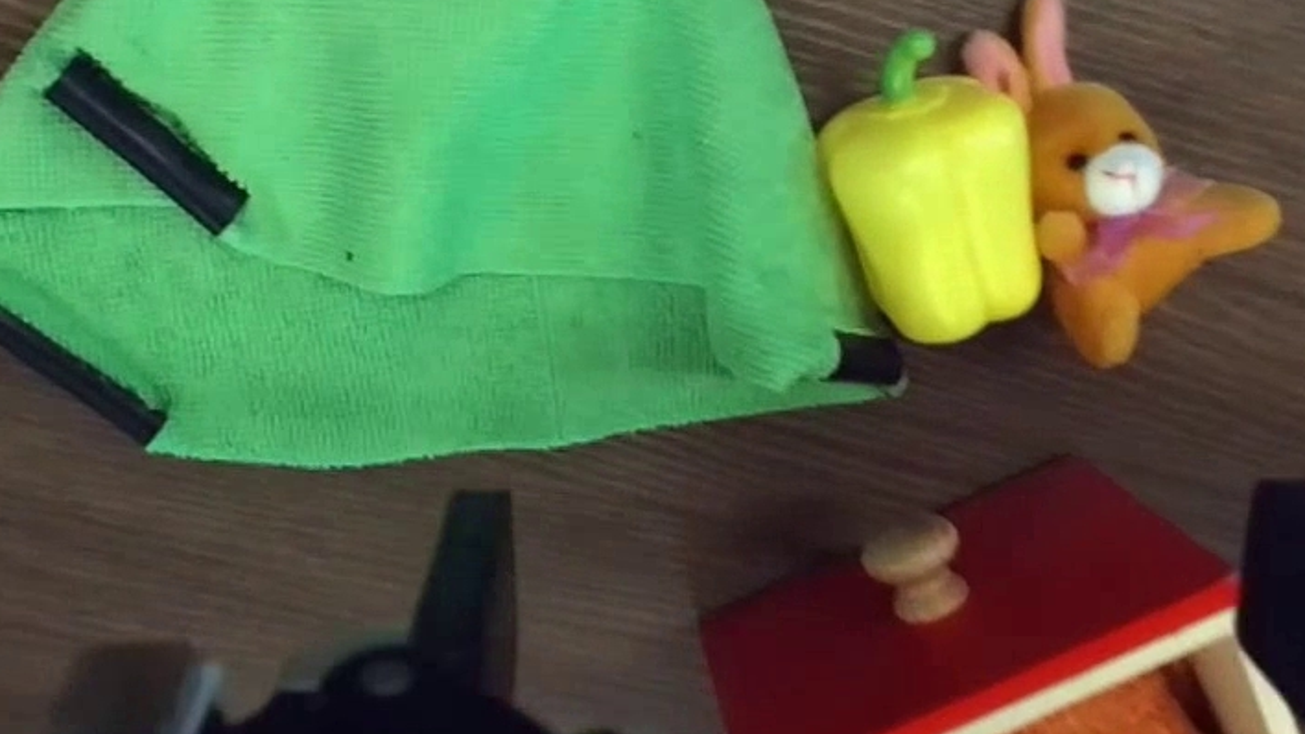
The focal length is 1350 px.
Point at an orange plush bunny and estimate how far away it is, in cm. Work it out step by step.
Pixel: (1138, 222)
Endpoints: (974, 36), (1180, 279)
Size in the image = √((1180 − 974)² + (279 − 36)²) = 319 px
Real size ≈ 7.5 cm
Distance = focal length × real size ÷ size in the image = 1350 × 7.5 ÷ 319 = 31.7 cm
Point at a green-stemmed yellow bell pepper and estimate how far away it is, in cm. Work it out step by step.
Pixel: (924, 152)
Endpoints: (889, 53), (992, 322)
Size in the image = √((992 − 889)² + (322 − 53)²) = 288 px
Real size ≈ 6.6 cm
Distance = focal length × real size ÷ size in the image = 1350 × 6.6 ÷ 288 = 30.9 cm
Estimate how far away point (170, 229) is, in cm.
32.9
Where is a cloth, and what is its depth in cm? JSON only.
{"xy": [415, 0], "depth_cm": 30.4}
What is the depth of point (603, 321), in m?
0.345
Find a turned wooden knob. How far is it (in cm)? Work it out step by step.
Pixel: (907, 557)
Endpoints: (901, 526), (938, 618)
Size in the image = √((938 − 901)² + (618 − 526)²) = 99 px
Real size ≈ 2.2 cm
Distance = focal length × real size ÷ size in the image = 1350 × 2.2 ÷ 99 = 30.0 cm
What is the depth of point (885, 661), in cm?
29.6
